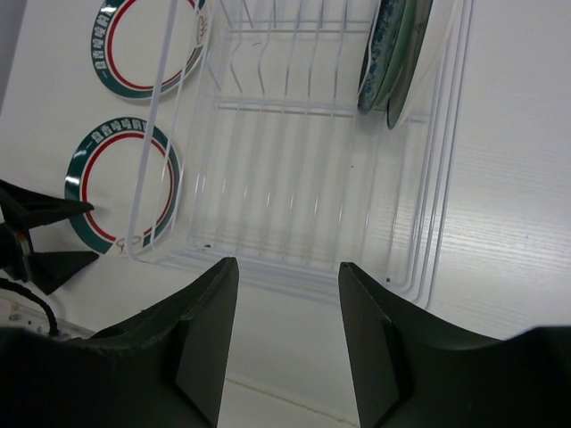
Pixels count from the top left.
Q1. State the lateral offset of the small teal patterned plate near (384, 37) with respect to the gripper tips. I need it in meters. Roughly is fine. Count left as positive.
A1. -0.10

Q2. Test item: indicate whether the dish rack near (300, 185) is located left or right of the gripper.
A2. right

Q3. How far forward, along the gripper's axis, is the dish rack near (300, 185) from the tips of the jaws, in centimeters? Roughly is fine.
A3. 24

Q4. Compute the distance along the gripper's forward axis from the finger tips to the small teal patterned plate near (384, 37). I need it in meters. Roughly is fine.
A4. 0.27

